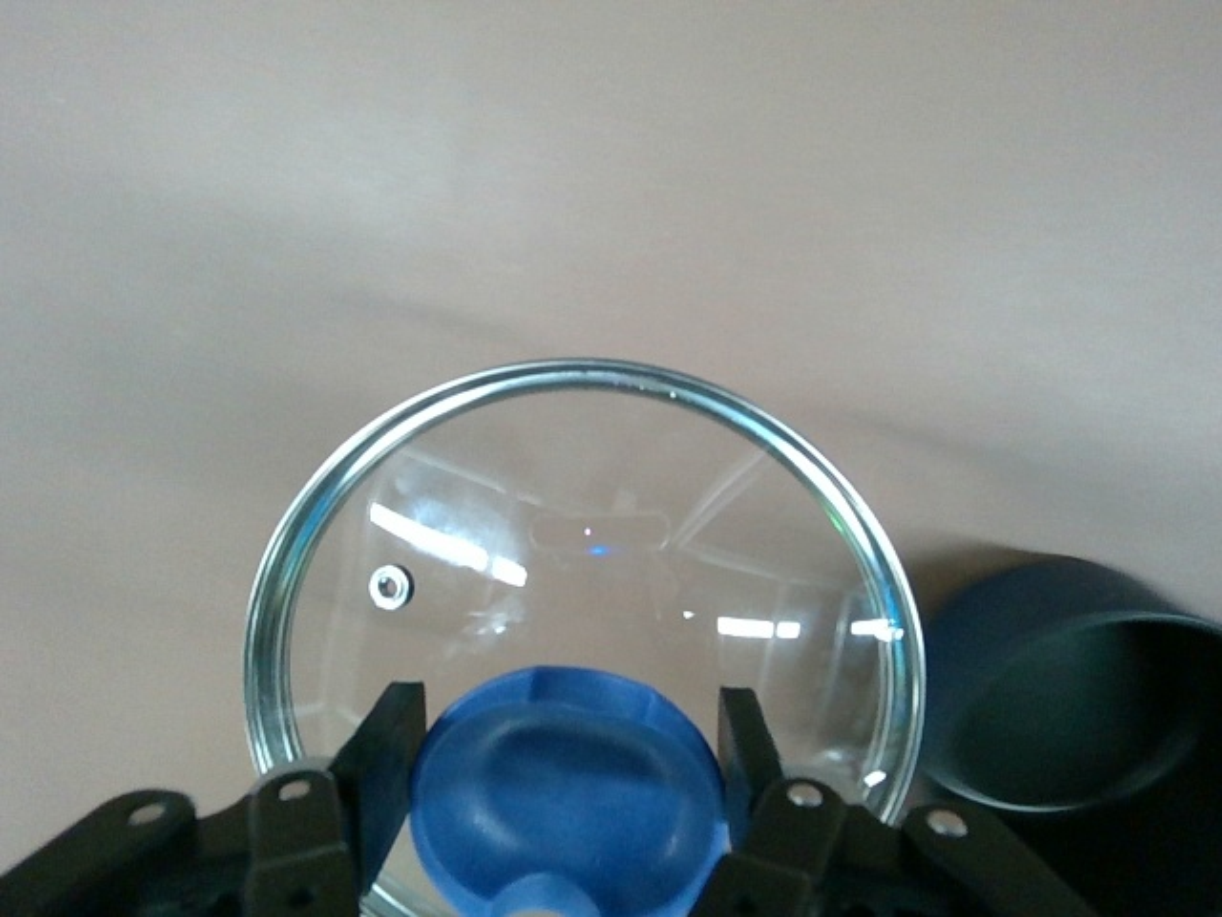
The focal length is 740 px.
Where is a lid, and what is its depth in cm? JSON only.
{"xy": [579, 514], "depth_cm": 39.7}
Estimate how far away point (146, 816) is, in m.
0.102
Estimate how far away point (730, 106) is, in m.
0.356
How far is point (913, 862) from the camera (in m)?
0.104
